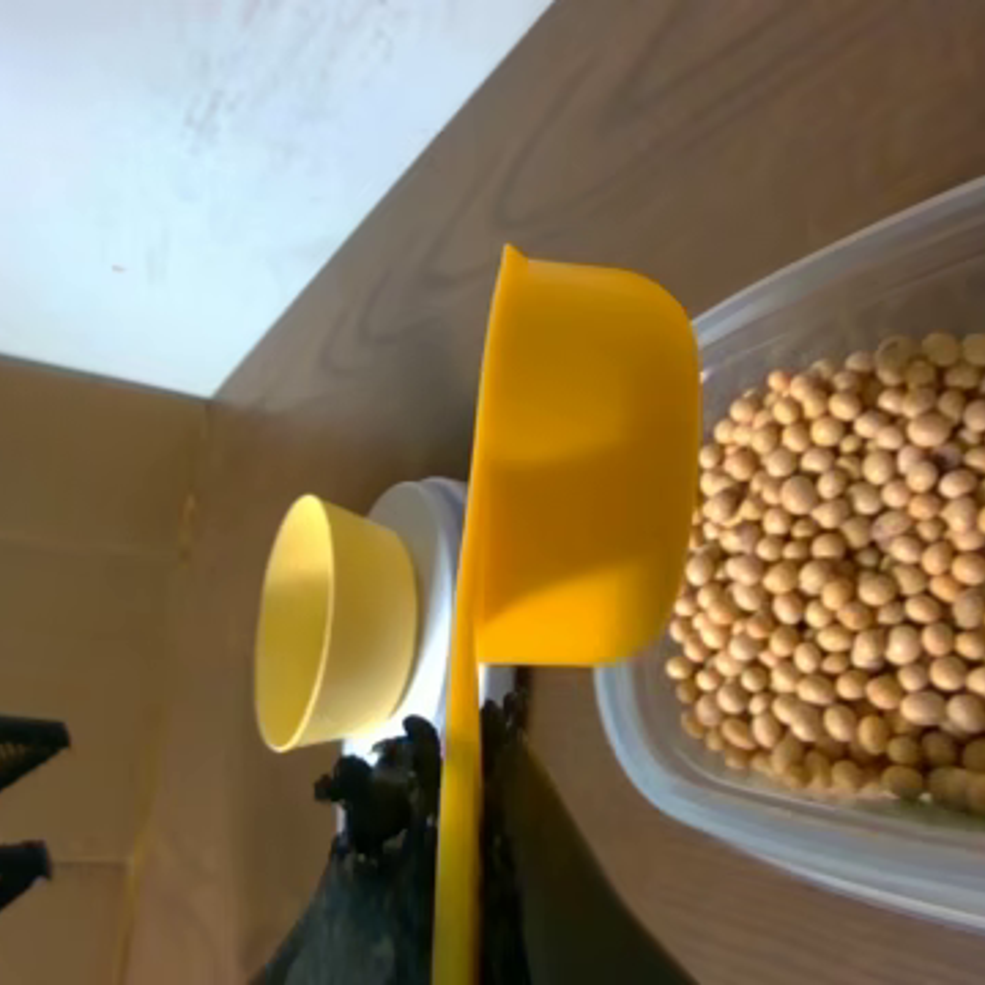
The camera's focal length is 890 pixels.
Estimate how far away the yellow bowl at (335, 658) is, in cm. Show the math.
Physical span ~ 9.8 cm
Edges: (325, 739), (350, 514)
Apparent span = sqrt((350 - 325)**2 + (739 - 514)**2) = 226 px
Depth = focal length * physical span / apparent span = 890 * 9.8 / 226 = 38.6 cm
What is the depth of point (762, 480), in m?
0.207
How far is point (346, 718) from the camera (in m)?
0.382
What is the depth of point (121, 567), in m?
1.140
